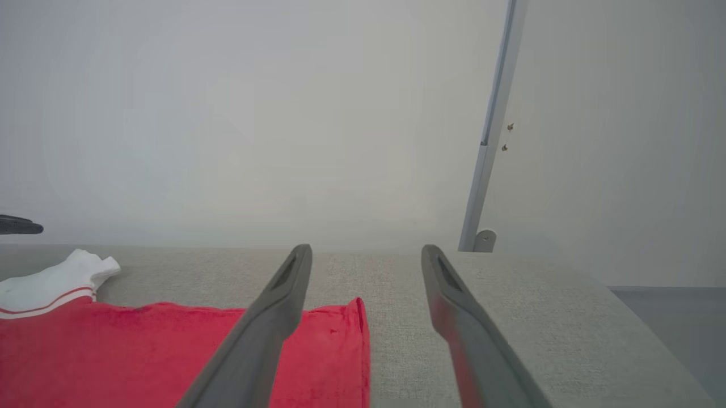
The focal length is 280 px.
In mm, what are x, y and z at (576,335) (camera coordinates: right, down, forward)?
(195, 101, 250)

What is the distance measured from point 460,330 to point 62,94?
0.678m

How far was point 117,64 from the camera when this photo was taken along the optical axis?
1.336 feet

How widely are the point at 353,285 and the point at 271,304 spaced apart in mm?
227

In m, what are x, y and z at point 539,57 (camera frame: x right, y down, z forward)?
(0.265, -0.253, 0.412)

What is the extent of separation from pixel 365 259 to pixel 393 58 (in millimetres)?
286

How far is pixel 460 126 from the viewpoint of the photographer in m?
0.435

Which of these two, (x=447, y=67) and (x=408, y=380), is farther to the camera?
(x=447, y=67)

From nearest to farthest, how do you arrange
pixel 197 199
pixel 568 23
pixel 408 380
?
pixel 408 380 < pixel 568 23 < pixel 197 199

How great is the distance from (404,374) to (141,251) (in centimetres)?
36.9

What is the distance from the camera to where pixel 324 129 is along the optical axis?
44.6 centimetres

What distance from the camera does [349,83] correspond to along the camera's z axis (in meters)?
0.412

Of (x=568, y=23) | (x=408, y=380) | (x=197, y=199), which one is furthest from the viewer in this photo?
(x=197, y=199)

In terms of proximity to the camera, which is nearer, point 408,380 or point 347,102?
point 408,380

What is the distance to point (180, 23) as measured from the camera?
378 mm

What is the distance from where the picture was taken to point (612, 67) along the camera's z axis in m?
0.418

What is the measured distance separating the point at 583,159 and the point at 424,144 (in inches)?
11.72

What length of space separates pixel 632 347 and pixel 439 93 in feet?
1.230

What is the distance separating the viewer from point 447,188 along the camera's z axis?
1.594 feet

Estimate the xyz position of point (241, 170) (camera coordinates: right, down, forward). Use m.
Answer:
(-0.211, -0.096, 0.485)

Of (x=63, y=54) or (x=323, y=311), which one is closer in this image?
(x=323, y=311)

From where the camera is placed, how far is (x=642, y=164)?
49.0 centimetres

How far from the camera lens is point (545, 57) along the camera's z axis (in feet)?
1.353
